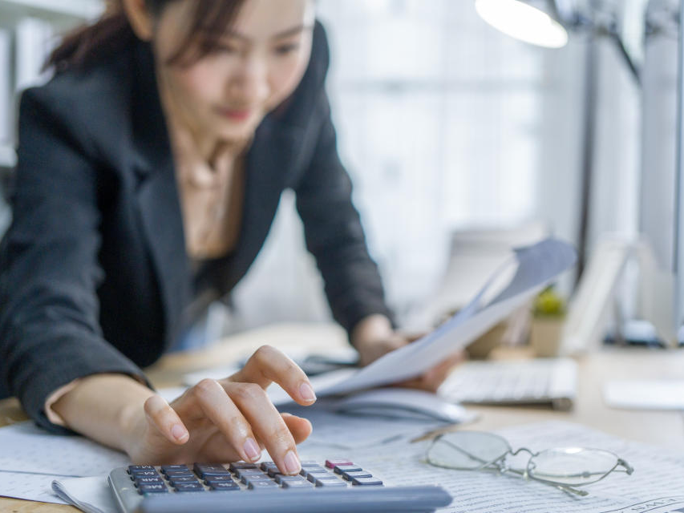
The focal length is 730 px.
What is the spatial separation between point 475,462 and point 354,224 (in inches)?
28.5

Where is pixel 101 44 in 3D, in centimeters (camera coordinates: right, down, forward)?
(-33, -29, 100)

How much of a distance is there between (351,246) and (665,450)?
2.19ft

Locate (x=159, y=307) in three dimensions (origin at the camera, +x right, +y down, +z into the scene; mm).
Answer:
(-257, 72, 1029)

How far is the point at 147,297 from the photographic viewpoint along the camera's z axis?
1.02 meters

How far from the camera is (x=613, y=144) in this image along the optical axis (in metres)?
2.35

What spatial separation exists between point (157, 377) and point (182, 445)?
1.67 ft

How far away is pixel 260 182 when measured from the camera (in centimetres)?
114

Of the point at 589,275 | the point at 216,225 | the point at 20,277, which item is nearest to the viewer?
the point at 20,277

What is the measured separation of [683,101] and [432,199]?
1.90 meters

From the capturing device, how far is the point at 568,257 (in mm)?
759

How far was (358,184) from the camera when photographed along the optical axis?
103 inches

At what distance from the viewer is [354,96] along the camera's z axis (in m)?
2.62

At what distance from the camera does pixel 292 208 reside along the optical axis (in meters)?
2.72

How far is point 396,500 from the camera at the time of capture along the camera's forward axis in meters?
0.36

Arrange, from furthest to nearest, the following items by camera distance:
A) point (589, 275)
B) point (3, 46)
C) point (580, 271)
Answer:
point (580, 271) → point (3, 46) → point (589, 275)

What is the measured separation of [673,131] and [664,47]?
115mm

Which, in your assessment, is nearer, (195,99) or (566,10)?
(195,99)

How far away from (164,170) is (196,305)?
14.5 inches

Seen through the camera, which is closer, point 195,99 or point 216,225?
point 195,99

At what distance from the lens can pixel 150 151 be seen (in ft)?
3.08

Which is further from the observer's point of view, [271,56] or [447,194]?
[447,194]

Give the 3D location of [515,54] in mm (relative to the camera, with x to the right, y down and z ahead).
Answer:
(583, -681, 2472)
